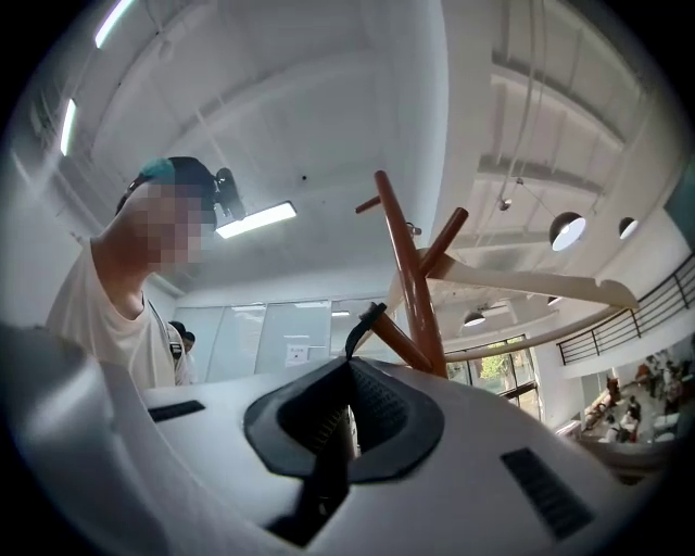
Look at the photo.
* **distance camera to the spot at (335,315):** 8.4 feet
* **nearer the camera, the spot at (302,346) or the slanted peg seen at (399,341):** the slanted peg seen at (399,341)
* **the spot at (365,235) camera depth:** 9.8 feet
* **sensor-to-spot at (242,248) distance:** 9.8 feet
* **depth at the spot at (298,356):** 6.9 feet
* **the spot at (242,163) depth estimate:** 5.1 feet
